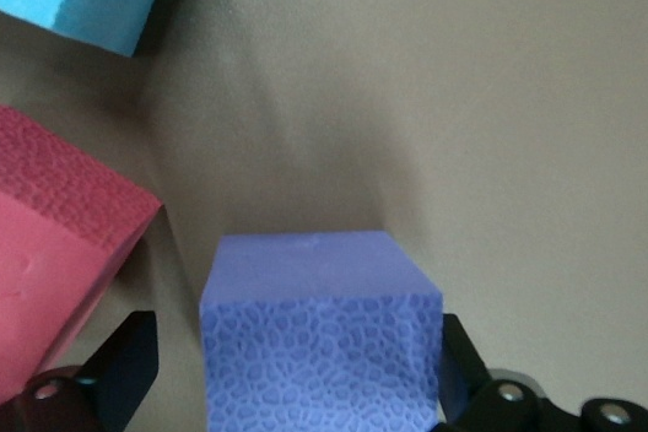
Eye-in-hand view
### How far must the arm move sideways so the gripper is aligned with the block at [322, 324]?
right 0.010 meters

### Report the depth value at the block at [322, 324].
around 0.115 meters

